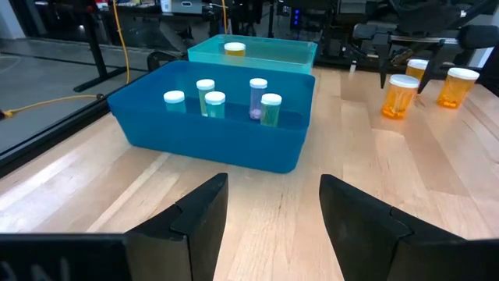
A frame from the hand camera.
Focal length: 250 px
[request] does the gripper need to shift left to line up with the white cap at x=401, y=80
Return a boolean.
[reply] false
[request] gap between jaw tips and the blue bin at x=232, y=140?
[reply] 19.4 centimetres
[request] In image space from the wrist cam, does the gripper go up or down toward the white cap at x=401, y=80?
[reply] up
